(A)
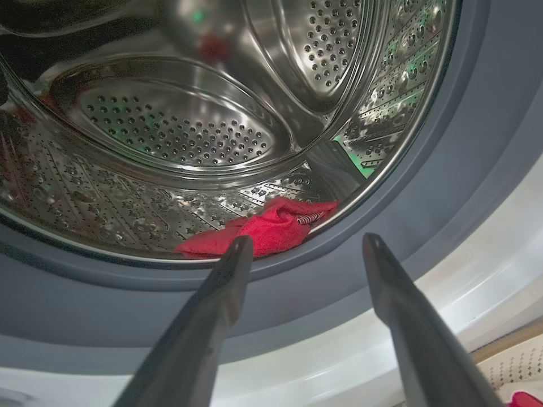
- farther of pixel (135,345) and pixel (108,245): pixel (108,245)
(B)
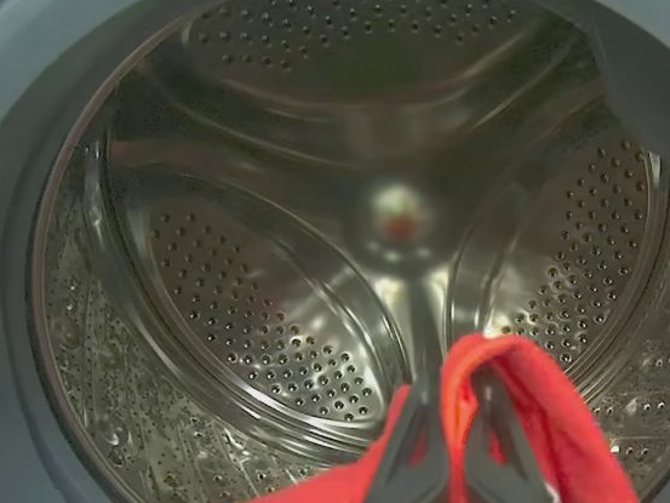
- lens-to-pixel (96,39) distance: 170 mm
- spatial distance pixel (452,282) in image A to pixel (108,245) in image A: 281 mm
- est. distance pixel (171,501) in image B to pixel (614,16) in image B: 322 mm
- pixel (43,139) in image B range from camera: 225 mm
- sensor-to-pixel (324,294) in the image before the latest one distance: 210 mm
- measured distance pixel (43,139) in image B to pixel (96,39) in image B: 68 mm
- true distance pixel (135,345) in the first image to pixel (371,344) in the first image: 193 mm
